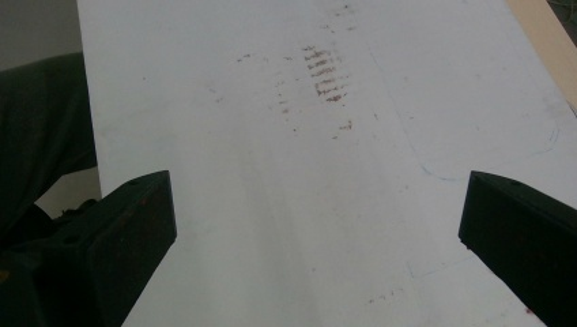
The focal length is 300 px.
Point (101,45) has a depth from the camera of 31 cm.
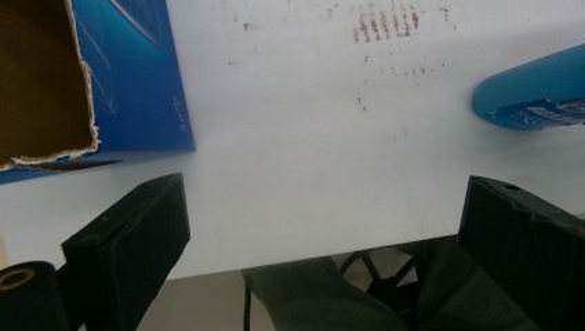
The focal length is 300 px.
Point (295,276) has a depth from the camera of 47 cm.
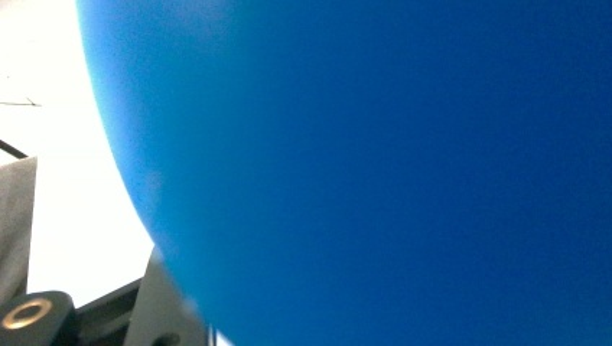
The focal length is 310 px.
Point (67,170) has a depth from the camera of 20 cm.
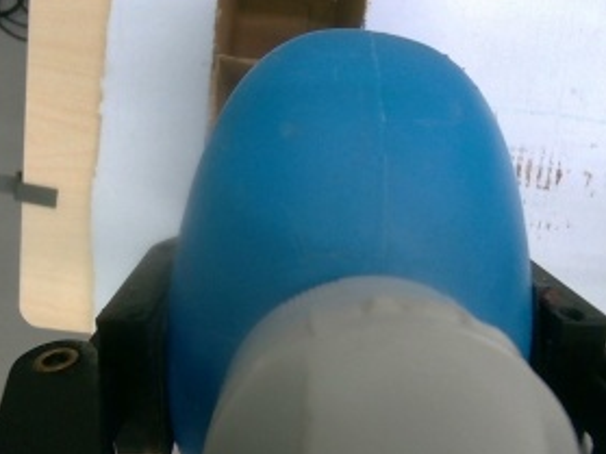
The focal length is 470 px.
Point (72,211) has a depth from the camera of 50 cm.
